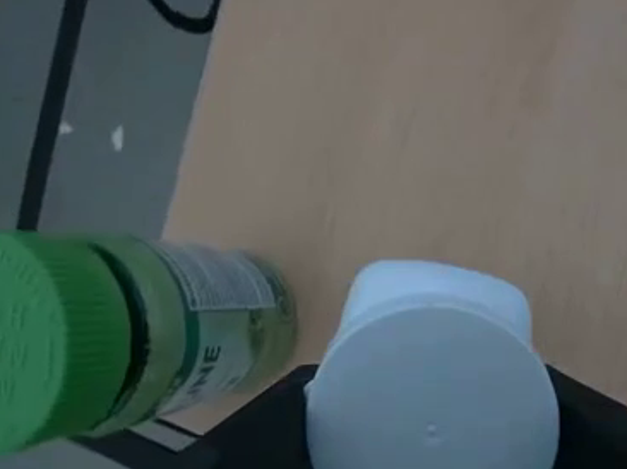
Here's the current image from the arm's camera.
Query: How do I reposition the tool tip sideways and up or down so it's aimed at the green-capped green bottle at (77, 332)?
Result: 63mm left; 15mm up
